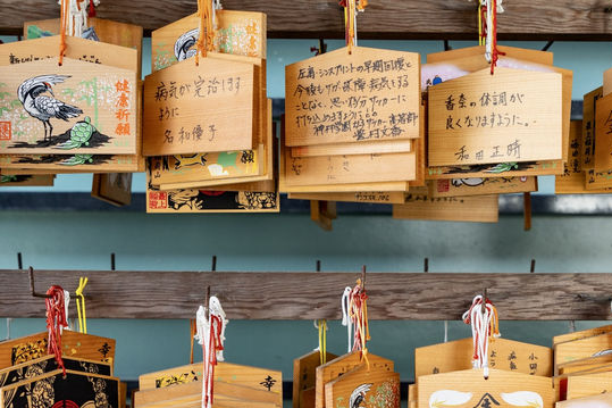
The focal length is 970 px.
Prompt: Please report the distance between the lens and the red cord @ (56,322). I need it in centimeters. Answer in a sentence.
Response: The z-distance from the camera to the red cord @ (56,322) is 84.0cm.

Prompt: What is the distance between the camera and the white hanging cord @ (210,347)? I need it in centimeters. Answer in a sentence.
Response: Seen from the camera, the white hanging cord @ (210,347) lies at a depth of 81.6cm.

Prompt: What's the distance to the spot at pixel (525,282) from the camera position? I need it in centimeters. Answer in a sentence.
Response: The distance between the lens and the spot at pixel (525,282) is 88.2cm.

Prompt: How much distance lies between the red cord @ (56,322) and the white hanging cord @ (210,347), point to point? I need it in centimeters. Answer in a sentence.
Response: Going straight from the red cord @ (56,322) to the white hanging cord @ (210,347) covers 14.1cm.

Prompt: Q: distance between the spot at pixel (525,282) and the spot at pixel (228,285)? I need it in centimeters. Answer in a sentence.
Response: The distance of the spot at pixel (525,282) from the spot at pixel (228,285) is about 26.8cm.

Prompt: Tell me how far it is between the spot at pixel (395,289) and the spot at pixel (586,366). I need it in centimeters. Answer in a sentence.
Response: The spot at pixel (395,289) and the spot at pixel (586,366) are 18.3cm apart.

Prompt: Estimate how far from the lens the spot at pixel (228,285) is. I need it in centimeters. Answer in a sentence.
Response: The distance from the camera to the spot at pixel (228,285) is 87.7cm.

